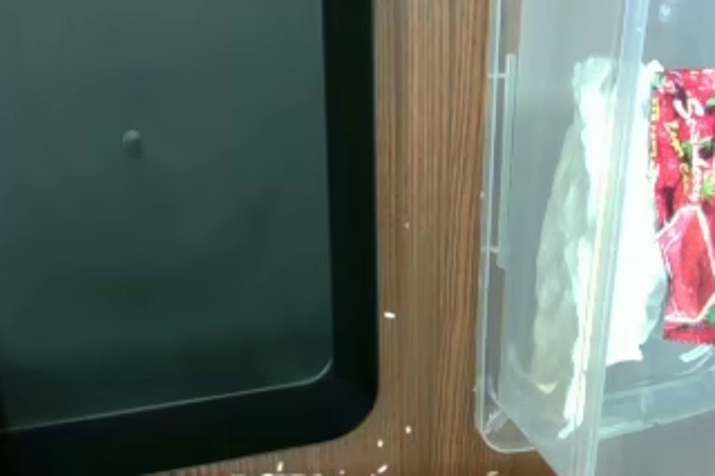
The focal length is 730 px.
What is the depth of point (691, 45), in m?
0.369
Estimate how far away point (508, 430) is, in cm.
40.8
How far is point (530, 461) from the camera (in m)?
0.423
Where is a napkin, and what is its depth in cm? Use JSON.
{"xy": [586, 253], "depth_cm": 29.4}
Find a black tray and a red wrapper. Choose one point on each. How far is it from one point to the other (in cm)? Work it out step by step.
Black tray: at (108, 141), depth ≈ 29.4 cm
Red wrapper: at (698, 197), depth ≈ 34.4 cm
Difference in the image plane ≈ 26.3 cm
Depth difference = 34.4 − 29.4 = 5.0 cm
Straight-line distance = √(difference in the image plane² + depth difference²) = √(26.3² + 5.0²) = 26.8 cm
